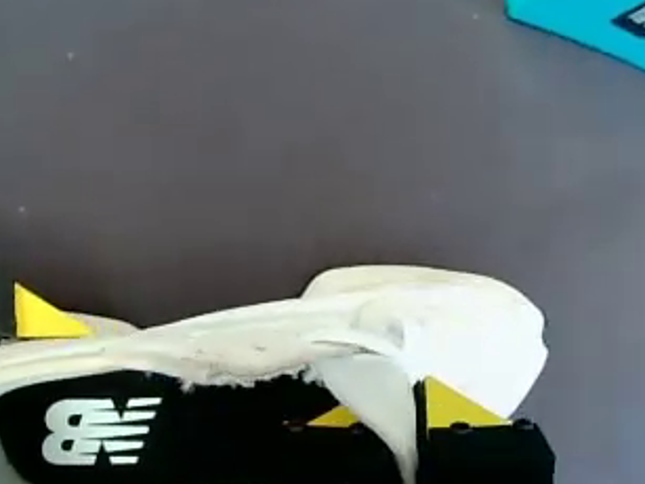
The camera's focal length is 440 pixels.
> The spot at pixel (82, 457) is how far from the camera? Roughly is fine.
The spot at pixel (82, 457) sits 155 mm from the camera.
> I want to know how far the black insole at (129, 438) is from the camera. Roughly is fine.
Looking through the camera, the black insole at (129, 438) is about 164 mm away.
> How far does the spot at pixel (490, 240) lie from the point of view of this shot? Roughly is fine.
In this image, the depth of the spot at pixel (490, 240) is roughly 264 mm.
